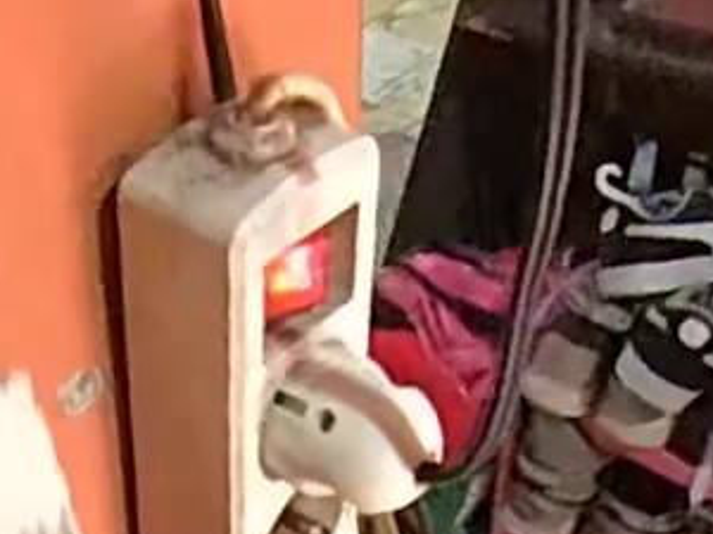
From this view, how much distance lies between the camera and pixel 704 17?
1.860m

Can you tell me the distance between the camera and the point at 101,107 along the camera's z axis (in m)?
0.308

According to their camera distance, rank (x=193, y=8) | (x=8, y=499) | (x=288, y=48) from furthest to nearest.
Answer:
(x=288, y=48) → (x=193, y=8) → (x=8, y=499)

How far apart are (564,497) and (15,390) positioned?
138.7cm

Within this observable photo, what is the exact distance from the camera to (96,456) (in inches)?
13.67

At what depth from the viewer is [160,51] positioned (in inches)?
12.43

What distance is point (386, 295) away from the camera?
1804 mm

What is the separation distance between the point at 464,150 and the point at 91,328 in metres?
1.570

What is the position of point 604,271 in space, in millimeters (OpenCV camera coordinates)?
(263, 7, 1532)

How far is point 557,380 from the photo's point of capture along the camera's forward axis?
5.117 ft

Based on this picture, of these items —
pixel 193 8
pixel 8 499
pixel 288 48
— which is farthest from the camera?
pixel 288 48

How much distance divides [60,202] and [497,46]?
152.3 centimetres

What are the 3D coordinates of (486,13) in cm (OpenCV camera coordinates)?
(15.8, -31.9, 179.9)

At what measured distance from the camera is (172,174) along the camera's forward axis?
307mm

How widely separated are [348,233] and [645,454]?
1.273 metres

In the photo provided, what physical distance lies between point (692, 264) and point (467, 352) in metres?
0.287

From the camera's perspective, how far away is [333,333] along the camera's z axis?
33.9 centimetres

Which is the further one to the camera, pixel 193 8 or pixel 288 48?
pixel 288 48

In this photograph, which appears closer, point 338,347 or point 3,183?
point 3,183

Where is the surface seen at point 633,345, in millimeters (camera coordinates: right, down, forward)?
(286, 84, 1495)

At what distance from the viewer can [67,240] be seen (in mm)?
313

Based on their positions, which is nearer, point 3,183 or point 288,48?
point 3,183

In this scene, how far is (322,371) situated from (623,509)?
4.514 feet
